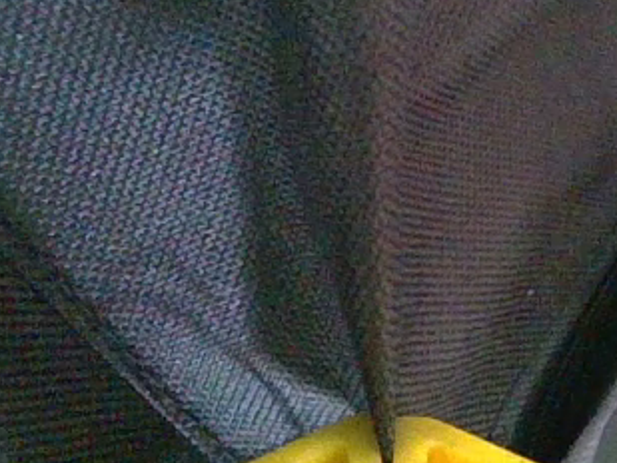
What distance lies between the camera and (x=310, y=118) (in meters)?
0.094

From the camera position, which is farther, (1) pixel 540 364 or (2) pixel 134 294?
(1) pixel 540 364

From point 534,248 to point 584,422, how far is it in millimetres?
40

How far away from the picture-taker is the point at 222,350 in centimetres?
10.0

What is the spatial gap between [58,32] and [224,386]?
0.047m

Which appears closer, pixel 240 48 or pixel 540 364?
pixel 240 48

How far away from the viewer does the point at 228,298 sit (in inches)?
3.90

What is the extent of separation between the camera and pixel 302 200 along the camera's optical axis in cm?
9.7

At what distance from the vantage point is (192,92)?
91 millimetres

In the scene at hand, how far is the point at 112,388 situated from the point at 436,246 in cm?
5.5

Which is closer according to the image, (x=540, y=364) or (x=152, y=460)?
(x=152, y=460)

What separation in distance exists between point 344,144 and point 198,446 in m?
0.041

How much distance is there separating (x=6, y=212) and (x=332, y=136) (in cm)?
3.7

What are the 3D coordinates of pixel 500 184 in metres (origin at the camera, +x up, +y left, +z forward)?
(0.009, -0.035, 0.142)

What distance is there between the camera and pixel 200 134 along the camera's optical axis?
0.304 feet

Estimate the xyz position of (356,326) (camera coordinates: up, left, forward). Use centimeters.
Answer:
(-1.2, -0.6, 9.9)

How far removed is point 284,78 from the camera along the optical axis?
0.308 feet

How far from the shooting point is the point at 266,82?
3.69 inches

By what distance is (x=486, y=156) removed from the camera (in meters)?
0.138

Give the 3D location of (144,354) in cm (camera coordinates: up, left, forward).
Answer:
(-1.4, 1.9, 9.7)
